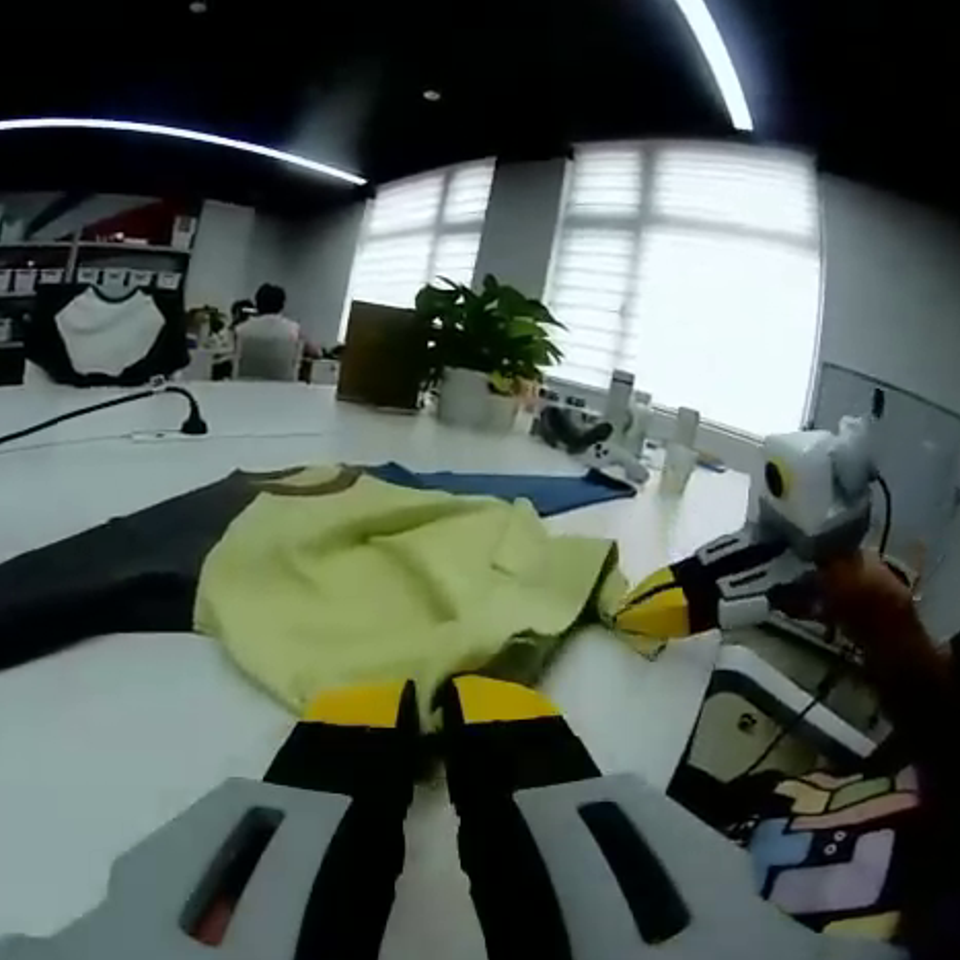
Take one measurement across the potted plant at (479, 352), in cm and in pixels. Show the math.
True span: about 30.8 cm
Opposite edges: (426, 357), (555, 346)
Apparent span = sqrt((555 - 426)^2 + (357 - 346)^2) = 129 px
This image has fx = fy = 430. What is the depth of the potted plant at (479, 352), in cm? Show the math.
Distance = focal length * true span / apparent span = 430 * 30.8 / 129 = 102.7 cm
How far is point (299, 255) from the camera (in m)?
4.765
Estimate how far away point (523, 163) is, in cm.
250.8
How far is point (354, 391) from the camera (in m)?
1.041
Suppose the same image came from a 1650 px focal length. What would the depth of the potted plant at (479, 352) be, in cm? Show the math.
Distance = focal length * true span / apparent span = 1650 * 30.8 / 129 = 394.0 cm
